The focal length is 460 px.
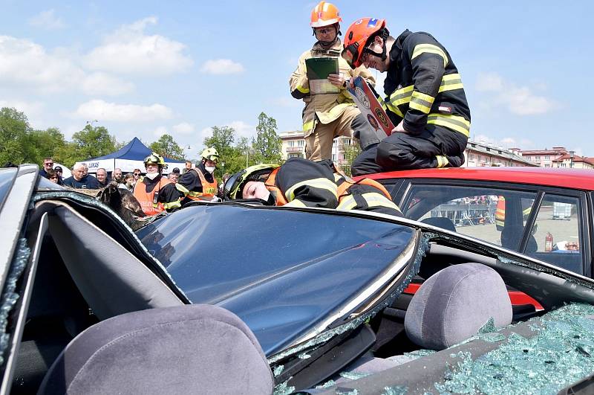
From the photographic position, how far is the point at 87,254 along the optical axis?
1.01 metres

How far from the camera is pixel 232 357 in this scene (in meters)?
0.86

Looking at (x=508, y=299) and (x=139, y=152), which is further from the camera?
(x=139, y=152)

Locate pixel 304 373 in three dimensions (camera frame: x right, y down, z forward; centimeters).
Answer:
(2, 43, 114)

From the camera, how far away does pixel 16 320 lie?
0.66m

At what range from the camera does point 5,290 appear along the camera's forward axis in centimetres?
67

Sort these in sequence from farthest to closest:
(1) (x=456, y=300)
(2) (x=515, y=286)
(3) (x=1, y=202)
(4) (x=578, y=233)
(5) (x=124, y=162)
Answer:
(5) (x=124, y=162), (4) (x=578, y=233), (2) (x=515, y=286), (1) (x=456, y=300), (3) (x=1, y=202)

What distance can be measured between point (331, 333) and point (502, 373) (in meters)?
0.44

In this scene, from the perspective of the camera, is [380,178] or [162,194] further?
[162,194]

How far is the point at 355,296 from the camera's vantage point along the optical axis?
4.11 feet

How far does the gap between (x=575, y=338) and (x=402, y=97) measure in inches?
113

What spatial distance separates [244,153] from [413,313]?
6633cm

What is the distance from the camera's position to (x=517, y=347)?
1.31 m

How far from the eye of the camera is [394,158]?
144 inches

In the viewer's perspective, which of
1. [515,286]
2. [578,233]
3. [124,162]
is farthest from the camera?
[124,162]

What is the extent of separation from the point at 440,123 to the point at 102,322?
11.2 ft

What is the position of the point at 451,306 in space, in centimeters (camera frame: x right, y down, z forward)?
(47, 34, 142)

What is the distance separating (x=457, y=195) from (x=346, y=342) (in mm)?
1798

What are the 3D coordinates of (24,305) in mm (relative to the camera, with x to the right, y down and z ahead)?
(-407, 161, 691)

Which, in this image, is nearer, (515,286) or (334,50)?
(515,286)

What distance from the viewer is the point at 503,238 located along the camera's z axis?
8.61 feet

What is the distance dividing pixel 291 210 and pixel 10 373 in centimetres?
134

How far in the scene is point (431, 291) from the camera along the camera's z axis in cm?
150
